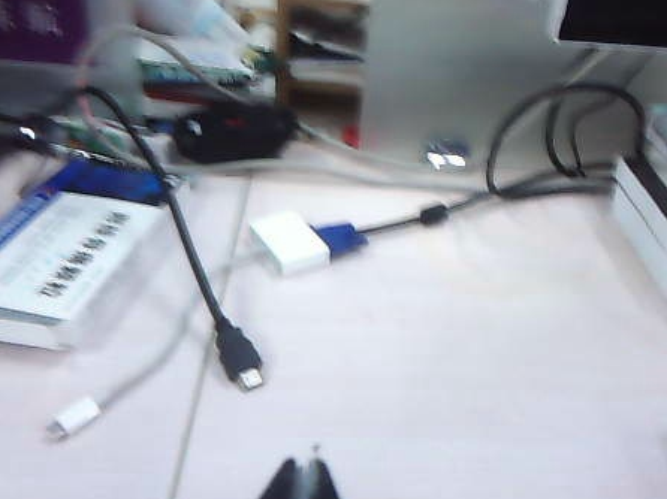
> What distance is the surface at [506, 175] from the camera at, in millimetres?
It's roughly 630 mm from the lens.
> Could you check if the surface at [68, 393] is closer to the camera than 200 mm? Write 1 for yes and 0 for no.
0
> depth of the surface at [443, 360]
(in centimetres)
Looks like 42.5 cm.
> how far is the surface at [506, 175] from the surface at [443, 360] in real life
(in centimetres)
I'd say 26.6 cm.
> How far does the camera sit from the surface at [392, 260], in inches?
The camera is 20.2 in from the surface at [392, 260].
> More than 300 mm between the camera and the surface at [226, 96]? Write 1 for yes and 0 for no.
1
